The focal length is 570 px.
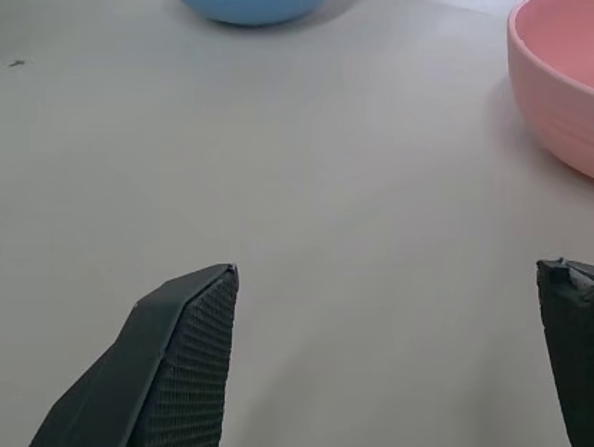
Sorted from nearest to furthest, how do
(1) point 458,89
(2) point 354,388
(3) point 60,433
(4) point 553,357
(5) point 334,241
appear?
(3) point 60,433
(4) point 553,357
(2) point 354,388
(5) point 334,241
(1) point 458,89

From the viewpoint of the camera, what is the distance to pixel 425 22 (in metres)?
0.343

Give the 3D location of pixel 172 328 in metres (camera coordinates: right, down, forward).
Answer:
(-0.016, 0.014, 0.074)

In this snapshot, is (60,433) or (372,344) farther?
(372,344)

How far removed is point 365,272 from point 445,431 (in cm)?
6.9

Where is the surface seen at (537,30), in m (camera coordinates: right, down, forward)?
(0.111, -0.089, 0.251)

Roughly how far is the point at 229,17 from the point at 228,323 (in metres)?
0.275

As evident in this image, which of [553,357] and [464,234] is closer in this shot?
[553,357]

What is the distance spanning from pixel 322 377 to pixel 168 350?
0.096 m

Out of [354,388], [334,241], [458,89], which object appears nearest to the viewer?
[354,388]

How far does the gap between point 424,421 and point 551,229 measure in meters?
0.103

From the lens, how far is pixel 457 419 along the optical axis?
0.143m

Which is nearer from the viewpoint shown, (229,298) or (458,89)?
(229,298)

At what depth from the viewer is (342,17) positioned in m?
0.348

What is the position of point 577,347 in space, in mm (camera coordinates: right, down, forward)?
(42, 19, 82)

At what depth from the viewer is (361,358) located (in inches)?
6.52

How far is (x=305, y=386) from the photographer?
0.517 feet

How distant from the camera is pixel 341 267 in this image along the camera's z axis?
0.200 meters

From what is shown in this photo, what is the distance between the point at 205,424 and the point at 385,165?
0.178 m

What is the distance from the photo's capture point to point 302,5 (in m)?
0.335

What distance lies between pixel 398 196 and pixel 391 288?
0.166ft

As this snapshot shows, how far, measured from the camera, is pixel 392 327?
0.577 feet

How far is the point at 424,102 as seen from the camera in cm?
27.7
